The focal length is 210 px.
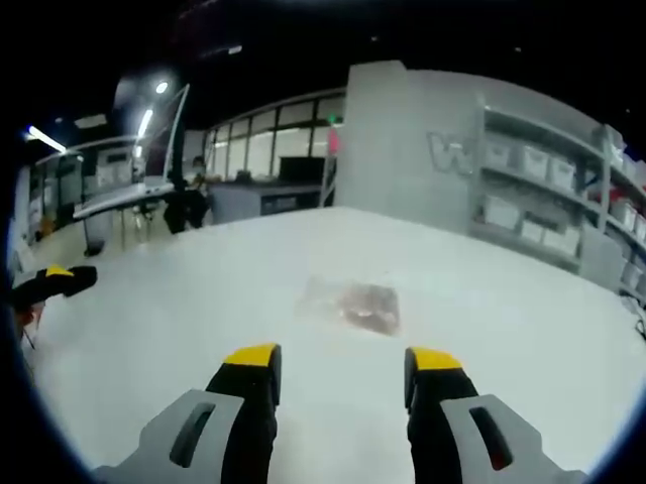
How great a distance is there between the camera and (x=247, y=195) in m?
2.052

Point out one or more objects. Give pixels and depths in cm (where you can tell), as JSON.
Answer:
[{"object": "table", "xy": [525, 333]}, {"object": "bag", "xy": [353, 303], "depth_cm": 28.7}]

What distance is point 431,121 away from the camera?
2102 millimetres

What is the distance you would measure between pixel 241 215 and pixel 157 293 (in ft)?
7.021

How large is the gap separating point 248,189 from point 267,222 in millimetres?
1665

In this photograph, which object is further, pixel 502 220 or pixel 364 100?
pixel 364 100

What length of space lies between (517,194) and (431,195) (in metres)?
1.619

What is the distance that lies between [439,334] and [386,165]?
8.593 ft

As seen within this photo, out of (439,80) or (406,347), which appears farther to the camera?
(439,80)

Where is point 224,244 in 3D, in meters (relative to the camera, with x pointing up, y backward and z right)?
(0.012, -0.435, -0.253)

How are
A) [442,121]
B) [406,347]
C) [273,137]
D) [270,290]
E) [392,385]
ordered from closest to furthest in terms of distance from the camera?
[392,385] < [406,347] < [270,290] < [442,121] < [273,137]

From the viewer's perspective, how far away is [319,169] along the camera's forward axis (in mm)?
2773

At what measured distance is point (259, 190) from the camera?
6.535ft

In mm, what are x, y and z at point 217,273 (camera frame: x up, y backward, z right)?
(-39, -311, -197)

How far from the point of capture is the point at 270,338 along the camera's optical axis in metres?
0.203

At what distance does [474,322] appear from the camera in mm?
252

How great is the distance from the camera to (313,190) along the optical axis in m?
2.652

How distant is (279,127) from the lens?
362.6 centimetres
